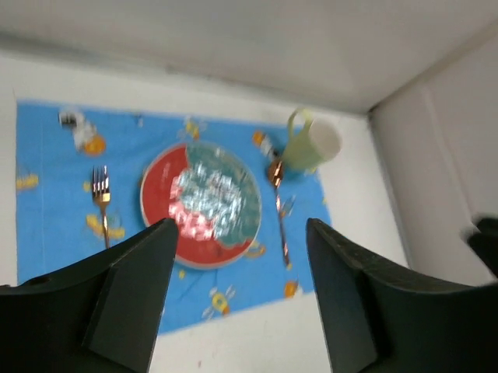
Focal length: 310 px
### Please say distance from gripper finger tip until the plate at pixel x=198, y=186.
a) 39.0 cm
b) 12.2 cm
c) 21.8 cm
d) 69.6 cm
a)

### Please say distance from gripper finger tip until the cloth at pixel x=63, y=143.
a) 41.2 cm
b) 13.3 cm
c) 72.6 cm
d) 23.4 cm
a)

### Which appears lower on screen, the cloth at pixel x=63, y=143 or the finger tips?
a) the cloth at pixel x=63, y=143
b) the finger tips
b)

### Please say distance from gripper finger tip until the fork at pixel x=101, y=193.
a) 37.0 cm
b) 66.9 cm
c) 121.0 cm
a)

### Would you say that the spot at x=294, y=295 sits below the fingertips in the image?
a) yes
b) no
a)

